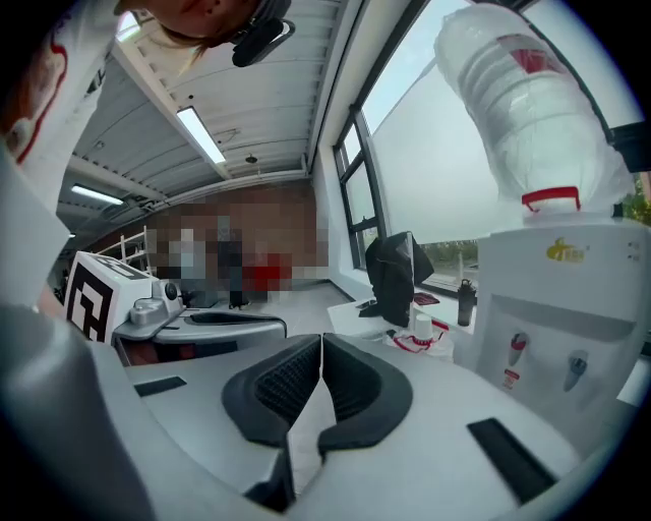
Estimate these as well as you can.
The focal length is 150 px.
Query: Estimate the distance that separates the surface at (454, 234) and the surface at (433, 182). Measure in centimeters. A rough figure will do. Say it as you would aloud.
Result: forty centimetres
Query: Estimate the distance that separates the surface at (398, 167) and the surface at (329, 324). Measure in centimeters. A rough figure will do. Say it as you would aloud.
Result: one hundred seventy-eight centimetres
Query: Estimate the distance that separates the surface at (376, 252) and the surface at (448, 309). Measure in centimeters. A rough figure will do. Say it as you would aloud.
Result: fifty-six centimetres
Query: depth of the surface at (376, 252)
Measure in centimeters. A rough figure will do. Say it as you would aloud.
Result: ninety-five centimetres
Query: When you look at this picture and think about how far things are from the camera, which would you say is nearer, the surface at (433, 182) or the surface at (448, 309)?
Result: the surface at (448, 309)
Query: How far from the camera would you say the surface at (398, 167) is? Measure in centimeters. A rough figure will do. Say it as you would aloud.
Result: one hundred twenty-five centimetres
Query: distance from camera to the surface at (329, 324)? Measure in centimeters. A rough figure will do. Say it as you would aloud.
Result: one hundred sixty-six centimetres
